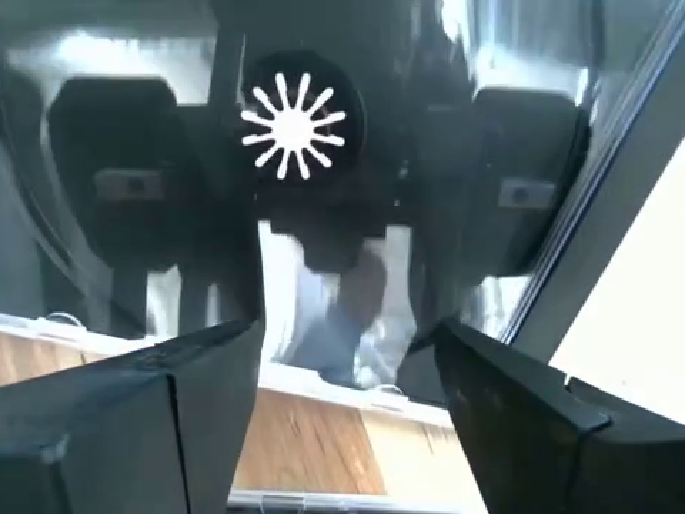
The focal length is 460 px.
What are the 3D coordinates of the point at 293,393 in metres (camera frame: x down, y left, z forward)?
(0.036, 0.013, 0.120)

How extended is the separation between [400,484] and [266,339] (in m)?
0.052

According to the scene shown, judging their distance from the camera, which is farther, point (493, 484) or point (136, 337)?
point (136, 337)

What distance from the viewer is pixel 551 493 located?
0.219 feet

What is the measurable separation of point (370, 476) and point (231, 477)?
50 mm

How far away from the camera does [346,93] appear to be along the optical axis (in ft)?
0.344

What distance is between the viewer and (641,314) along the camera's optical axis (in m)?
0.162

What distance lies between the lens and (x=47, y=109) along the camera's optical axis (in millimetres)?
107

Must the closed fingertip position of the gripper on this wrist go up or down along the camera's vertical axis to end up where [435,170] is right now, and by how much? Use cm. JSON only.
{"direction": "up", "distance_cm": 3.9}

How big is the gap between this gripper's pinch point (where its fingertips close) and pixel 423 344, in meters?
0.021

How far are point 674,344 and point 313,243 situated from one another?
131 mm

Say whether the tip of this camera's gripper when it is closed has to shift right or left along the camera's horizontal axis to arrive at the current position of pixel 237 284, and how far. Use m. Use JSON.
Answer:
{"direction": "left", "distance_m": 0.029}

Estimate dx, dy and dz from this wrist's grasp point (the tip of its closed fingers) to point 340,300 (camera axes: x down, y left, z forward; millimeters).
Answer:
(-8, 3, 7)

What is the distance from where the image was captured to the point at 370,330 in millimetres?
119

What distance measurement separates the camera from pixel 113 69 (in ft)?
0.342

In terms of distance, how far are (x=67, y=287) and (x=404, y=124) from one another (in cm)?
9.3

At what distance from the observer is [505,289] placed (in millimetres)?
116

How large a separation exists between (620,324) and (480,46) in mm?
108

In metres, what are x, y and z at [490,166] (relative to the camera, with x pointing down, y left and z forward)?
(-0.021, -0.034, 0.110)

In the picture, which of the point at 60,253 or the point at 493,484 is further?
the point at 60,253

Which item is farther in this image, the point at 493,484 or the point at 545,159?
the point at 545,159

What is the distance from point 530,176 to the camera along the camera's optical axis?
111 mm

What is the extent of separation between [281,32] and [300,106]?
0.65 inches

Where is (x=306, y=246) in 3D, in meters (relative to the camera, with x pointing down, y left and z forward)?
(-0.003, 0.009, 0.114)

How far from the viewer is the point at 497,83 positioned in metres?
0.104
